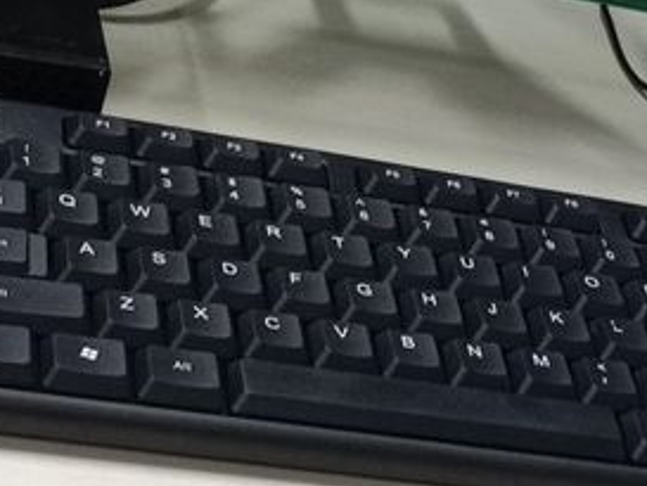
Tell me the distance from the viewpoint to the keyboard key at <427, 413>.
86.9 centimetres

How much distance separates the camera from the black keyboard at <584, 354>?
91.3 centimetres

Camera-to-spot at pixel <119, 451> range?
84.7 centimetres

